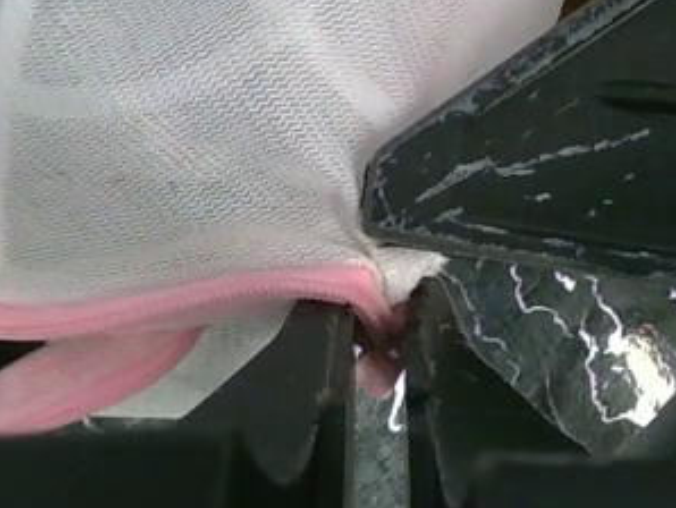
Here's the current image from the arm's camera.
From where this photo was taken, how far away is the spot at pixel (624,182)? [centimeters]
10.8 centimeters, roughly.
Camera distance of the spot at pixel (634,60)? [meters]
Approximately 0.107 meters.
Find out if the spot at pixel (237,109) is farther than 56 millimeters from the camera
yes
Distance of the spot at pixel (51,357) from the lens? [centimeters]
Roughly 16.2 centimeters from the viewpoint.
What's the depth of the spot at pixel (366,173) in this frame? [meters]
0.123 meters, roughly.
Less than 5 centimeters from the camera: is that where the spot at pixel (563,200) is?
no
